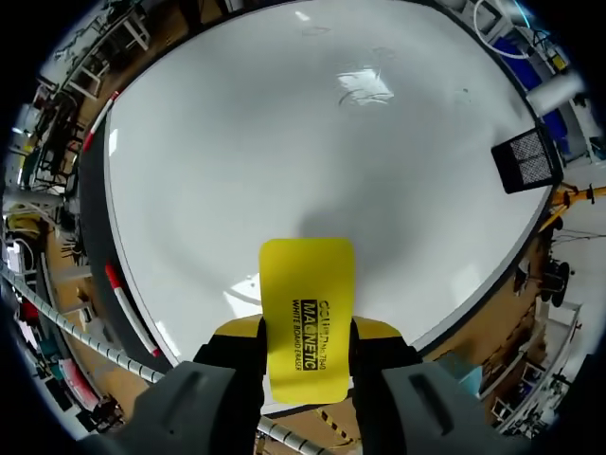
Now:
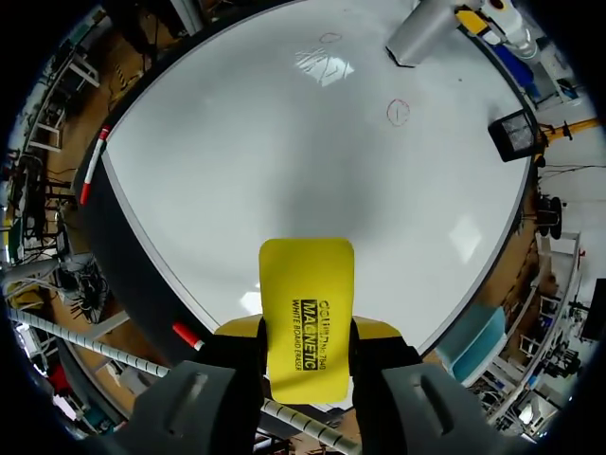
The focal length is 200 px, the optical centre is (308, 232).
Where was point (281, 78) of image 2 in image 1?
[246, 65]
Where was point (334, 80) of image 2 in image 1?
[294, 67]
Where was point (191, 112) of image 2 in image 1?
[170, 90]
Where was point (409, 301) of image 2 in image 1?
hidden
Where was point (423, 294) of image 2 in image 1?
hidden
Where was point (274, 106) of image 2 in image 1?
[226, 89]
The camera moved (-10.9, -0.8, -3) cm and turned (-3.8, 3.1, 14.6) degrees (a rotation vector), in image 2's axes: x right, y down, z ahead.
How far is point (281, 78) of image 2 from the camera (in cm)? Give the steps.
Same point in image 1: (246, 65)
Lens distortion: too large to triangulate
Depth ≈ 19.1 cm
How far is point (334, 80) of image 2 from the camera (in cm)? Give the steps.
Same point in image 1: (294, 67)
Lens distortion: too large to triangulate
Depth ≈ 19.4 cm
